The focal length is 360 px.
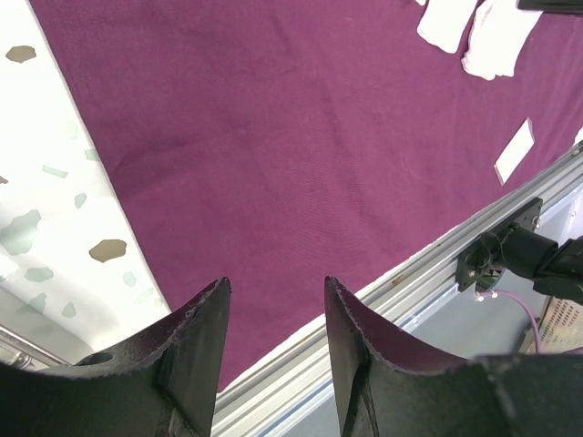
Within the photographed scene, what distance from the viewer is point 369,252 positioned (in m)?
0.339

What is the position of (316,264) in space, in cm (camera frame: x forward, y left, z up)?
(30.2, -1.6, -3.6)

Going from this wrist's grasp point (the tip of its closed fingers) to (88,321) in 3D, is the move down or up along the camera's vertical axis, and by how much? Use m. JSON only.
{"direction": "down", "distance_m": 0.035}

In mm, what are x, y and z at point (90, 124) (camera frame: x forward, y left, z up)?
(167, 98, 46)

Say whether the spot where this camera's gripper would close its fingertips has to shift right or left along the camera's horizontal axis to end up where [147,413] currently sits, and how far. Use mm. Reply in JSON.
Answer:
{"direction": "left", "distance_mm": 17}

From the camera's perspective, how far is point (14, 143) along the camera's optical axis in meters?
0.155

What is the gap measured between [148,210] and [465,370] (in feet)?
0.635

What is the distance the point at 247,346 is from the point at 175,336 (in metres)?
0.219

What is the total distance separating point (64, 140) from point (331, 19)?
0.165 metres

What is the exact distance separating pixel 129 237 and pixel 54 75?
3.48 inches

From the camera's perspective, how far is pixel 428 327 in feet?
1.657

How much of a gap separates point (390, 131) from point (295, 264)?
133 mm

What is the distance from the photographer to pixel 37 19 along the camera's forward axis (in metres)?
0.143

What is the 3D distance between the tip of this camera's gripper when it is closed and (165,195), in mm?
95

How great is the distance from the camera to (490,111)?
36.7 cm

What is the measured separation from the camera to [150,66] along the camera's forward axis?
17.1cm

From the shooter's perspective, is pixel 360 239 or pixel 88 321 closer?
pixel 88 321

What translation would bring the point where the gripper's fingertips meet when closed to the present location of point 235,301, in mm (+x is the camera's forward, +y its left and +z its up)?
(117, 38, -36)

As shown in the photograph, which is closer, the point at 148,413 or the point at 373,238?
the point at 148,413

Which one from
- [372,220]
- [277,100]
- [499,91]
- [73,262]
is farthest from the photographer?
[499,91]

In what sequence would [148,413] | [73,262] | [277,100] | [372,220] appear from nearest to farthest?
[148,413]
[73,262]
[277,100]
[372,220]

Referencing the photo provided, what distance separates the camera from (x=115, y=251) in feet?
0.659

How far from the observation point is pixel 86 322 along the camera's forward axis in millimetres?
209

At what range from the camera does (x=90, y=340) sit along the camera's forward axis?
214mm

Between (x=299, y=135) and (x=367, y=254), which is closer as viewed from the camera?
(x=299, y=135)

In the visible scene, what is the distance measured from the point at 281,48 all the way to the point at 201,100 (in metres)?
0.058

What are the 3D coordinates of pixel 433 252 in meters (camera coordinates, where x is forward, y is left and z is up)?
(0.438, -0.168, -0.038)
